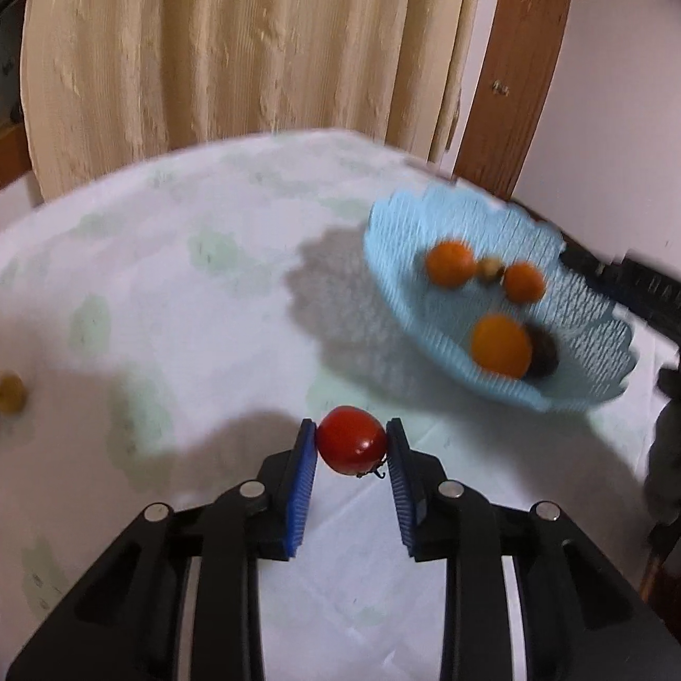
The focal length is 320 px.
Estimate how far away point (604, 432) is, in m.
0.180
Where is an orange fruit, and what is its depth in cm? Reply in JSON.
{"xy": [501, 348], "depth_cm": 17.6}
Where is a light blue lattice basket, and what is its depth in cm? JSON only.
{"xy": [405, 223], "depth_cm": 23.9}
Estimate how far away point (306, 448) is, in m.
0.101
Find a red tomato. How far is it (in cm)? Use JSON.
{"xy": [350, 436], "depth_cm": 10.8}
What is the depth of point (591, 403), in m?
0.133
